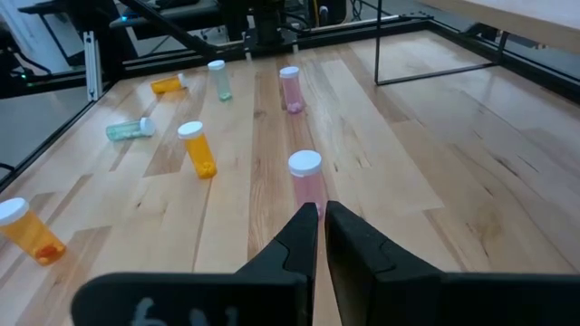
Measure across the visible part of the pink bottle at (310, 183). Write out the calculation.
Real size: about 2.4 cm
Edge pixels: (294, 185), (322, 182)
Size in pixels = sqrt((322 - 294)^2 + (185 - 182)^2) = 28 px
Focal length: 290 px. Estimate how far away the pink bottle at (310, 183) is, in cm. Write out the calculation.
Depth = focal length * real size / size in pixels = 290 * 2.4 / 28 = 24.9 cm
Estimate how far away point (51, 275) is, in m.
0.252
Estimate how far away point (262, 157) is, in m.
0.353
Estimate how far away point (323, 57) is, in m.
0.609
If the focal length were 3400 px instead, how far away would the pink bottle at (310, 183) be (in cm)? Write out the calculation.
Depth = focal length * real size / size in pixels = 3400 * 2.4 / 28 = 291.4 cm
